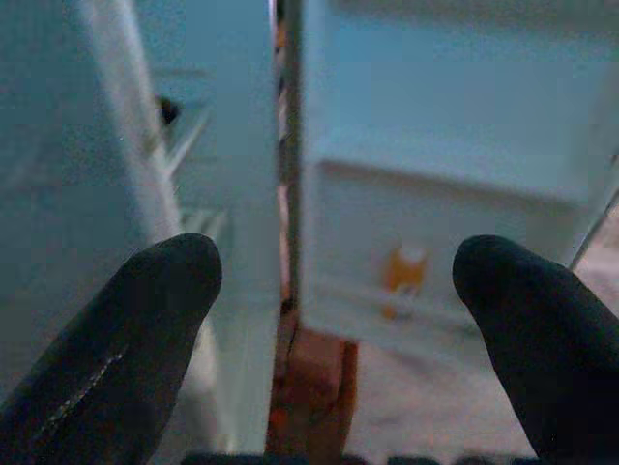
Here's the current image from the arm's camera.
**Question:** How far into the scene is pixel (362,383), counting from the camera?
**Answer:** roughly 88.5 cm

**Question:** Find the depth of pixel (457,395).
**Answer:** roughly 87.7 cm

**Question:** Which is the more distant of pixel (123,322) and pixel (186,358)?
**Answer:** pixel (186,358)

